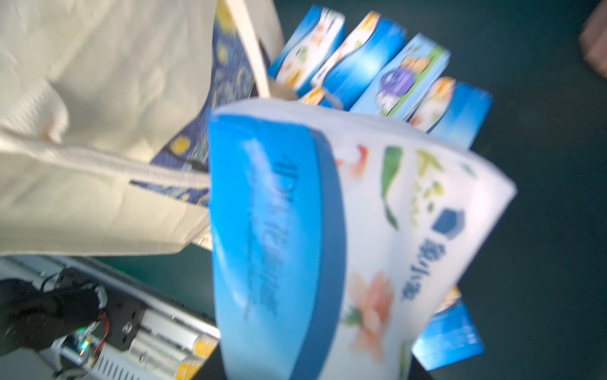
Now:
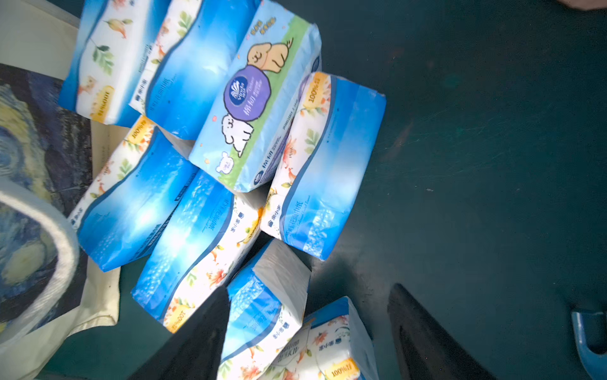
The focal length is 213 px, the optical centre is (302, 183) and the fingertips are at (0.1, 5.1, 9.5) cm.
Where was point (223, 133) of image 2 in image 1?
[376, 101]
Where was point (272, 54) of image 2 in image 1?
[417, 64]
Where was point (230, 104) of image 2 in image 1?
[384, 86]
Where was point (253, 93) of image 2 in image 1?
[402, 81]
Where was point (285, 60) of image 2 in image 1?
[425, 68]
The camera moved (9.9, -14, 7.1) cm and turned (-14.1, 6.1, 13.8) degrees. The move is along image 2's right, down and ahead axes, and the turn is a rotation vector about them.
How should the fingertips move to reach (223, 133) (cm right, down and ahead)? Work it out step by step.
Same point in image 1: (376, 101)
Lens distortion: small
Without the rotation = (376, 101) rotated by (14.1, -6.1, -13.8) degrees = (330, 22)
Parallax in y = 22 - 133 = -111 px
Pixels from centre = 22 - 183 = -161 px
Depth = (focal length * move down - pixels from centre * move ahead) / parallax = (213 * (-14) - (-161) * 7.1) / (-111) = (-2982 - (-1143.1)) / (-111) = -1838.9 / (-111) = 16.6 cm
Right of the camera ~ -6.2 cm
Down from the camera ~ -3.6 cm
From the fingertips = (right, down, depth) - fingertips = (-6.2, -3.6, 16.6) - (0.1, 5.1, 9.5) = (-6.3, -8.7, 7.1) cm
Between the fingers? no
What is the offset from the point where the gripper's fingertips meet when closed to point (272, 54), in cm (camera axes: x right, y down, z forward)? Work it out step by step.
Same point in image 1: (417, 64)
Lens distortion: small
Without the rotation = (417, 64) rotated by (14.1, -6.1, -13.8) degrees = (367, -36)
Parallax in x = 367 - 272 = 95 px
Pixels from centre = 367 - 302 = 65 px
Depth = (focal length * move right - pixels from centre * move ahead) / parallax = (213 * 9.9 - 65 * 7.1) / 95 = (2108.7 - 461.5) / 95 = 1647.2 / 95 = 17.3 cm
Right of the camera ~ -2.4 cm
Down from the camera ~ -9.7 cm
From the fingertips = (right, down, depth) - fingertips = (-2.4, -9.7, 17.3) - (0.1, 5.1, 9.5) = (-2.5, -14.8, 7.8) cm
Between the fingers? no
